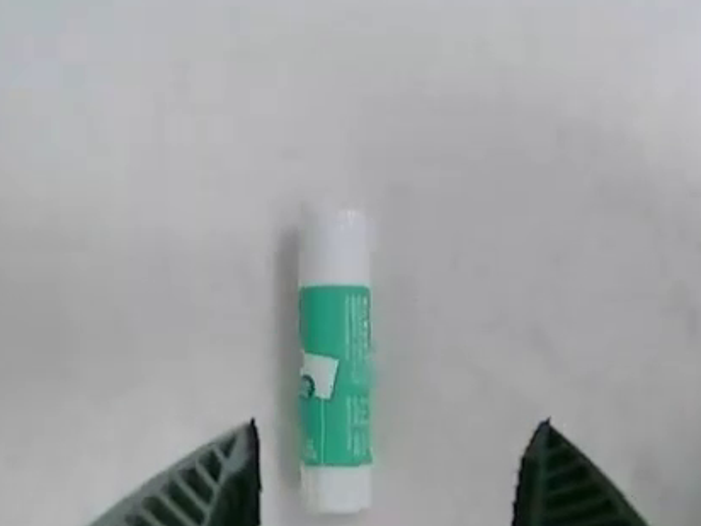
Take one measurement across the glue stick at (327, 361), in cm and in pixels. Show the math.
True size ≈ 1.9 cm
Opposite edges: (301, 362), (369, 361)
Size in pixels = sqrt((369 - 301)^2 + (362 - 361)^2) = 68 px
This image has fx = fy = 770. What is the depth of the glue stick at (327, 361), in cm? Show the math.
Distance from the camera = focal length * true size / size in pixels = 770 * 1.9 / 68 = 21.5 cm
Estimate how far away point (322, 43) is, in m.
0.230
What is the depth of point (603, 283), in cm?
22.1
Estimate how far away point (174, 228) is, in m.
0.229
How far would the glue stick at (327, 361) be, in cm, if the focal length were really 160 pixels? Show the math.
Distance from the camera = focal length * true size / size in pixels = 160 * 1.9 / 68 = 4.5 cm
